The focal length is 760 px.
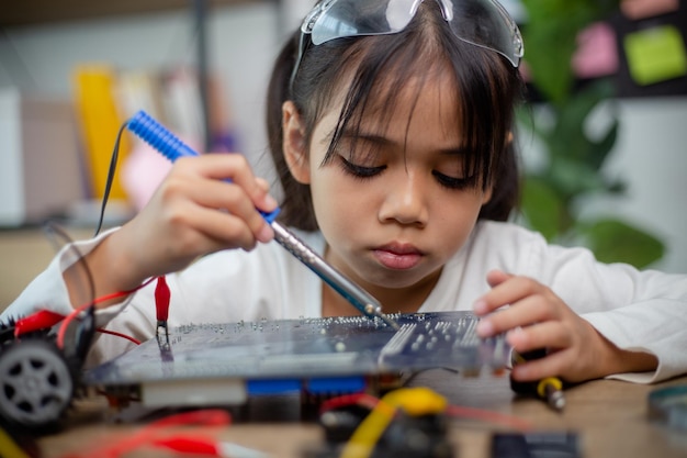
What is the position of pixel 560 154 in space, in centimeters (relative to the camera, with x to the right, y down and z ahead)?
(46, -16, 163)

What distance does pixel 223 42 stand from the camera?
7.27 feet

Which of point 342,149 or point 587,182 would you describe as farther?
point 587,182

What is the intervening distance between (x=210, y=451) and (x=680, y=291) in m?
0.53

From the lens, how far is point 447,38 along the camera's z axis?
30.5 inches

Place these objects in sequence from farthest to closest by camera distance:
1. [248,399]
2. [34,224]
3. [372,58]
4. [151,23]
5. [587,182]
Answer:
[151,23] → [34,224] → [587,182] → [372,58] → [248,399]

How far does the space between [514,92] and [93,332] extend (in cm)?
52

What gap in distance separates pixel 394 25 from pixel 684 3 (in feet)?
4.13

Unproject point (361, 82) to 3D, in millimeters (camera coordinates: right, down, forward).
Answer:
(18, -146, 763)

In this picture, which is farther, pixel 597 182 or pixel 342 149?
pixel 597 182

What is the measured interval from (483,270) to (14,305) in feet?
1.84

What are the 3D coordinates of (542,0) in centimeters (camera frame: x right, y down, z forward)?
(41, -47, 156)

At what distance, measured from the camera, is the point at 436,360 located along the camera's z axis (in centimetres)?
48

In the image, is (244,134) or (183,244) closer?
(183,244)

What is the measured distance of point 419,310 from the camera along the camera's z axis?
93cm

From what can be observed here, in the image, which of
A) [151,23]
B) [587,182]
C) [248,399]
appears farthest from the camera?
[151,23]

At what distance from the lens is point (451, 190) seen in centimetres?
76

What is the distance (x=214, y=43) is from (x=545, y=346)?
1822mm

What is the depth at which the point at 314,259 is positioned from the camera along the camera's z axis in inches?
25.2

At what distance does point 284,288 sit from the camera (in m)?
0.96

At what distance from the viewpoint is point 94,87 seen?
6.60ft

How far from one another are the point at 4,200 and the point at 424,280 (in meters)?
1.43

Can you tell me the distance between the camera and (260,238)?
595 mm
